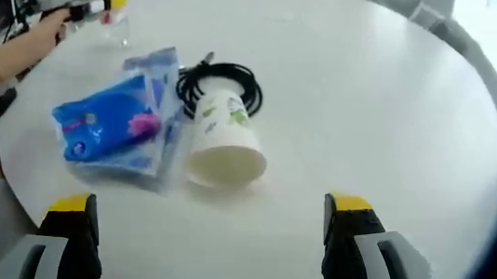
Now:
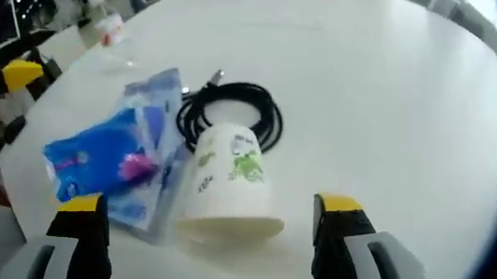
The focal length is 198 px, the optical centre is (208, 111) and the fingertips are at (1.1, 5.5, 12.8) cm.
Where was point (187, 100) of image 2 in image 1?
[182, 75]
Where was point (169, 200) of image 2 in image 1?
[171, 152]
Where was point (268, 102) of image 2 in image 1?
[251, 80]
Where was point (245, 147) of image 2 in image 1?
[236, 106]
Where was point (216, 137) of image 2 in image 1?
[214, 98]
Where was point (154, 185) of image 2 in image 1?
[158, 141]
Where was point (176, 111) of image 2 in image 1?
[174, 82]
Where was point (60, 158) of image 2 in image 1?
[68, 119]
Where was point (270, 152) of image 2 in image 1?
[253, 118]
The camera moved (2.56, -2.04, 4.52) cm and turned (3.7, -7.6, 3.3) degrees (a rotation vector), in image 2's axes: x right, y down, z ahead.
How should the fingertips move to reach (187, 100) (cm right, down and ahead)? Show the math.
Match in image 1: (182, 75)
Lens distortion: small
Corrected for the turn = (182, 75) rotated by (-3.7, 7.6, -3.3) degrees = (207, 89)
Parallax in x = 207 - 187 = 20 px
Pixels from centre = 207 - 208 = -1 px
Depth = (focal length * move right - pixels from centre * move ahead) / parallax = (198 * 2.56 - (-1) * 4.52) / 20 = (506.88 - (-4.52)) / 20 = 511.4 / 20 = 25.6 cm
Right of the camera = (x - centre x) * depth / focal length = (187 - 208) * 25.6 / 198 = -2.7 cm
Down from the camera = (y - centre y) * depth / focal length = (100 - 111) * 25.6 / 198 = -1.4 cm
Offset = (right, down, depth) - fingertips = (-2.7, -1.4, 25.6) - (1.1, 5.5, 12.8) = (-3.8, -6.9, 12.8) cm
Would the fingertips close on that exact spot? no
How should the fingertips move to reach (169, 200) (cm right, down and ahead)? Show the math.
Match in image 1: (171, 152)
Lens distortion: too large to triangulate
Depth by eye ~ 16.9 cm
Right of the camera ~ -3.6 cm
Down from the camera ~ 8.4 cm
Offset = (right, down, depth) - fingertips = (-3.6, 8.4, 16.9) - (1.1, 5.5, 12.8) = (-4.7, 2.9, 4.1) cm
Would the fingertips close on that exact spot? no
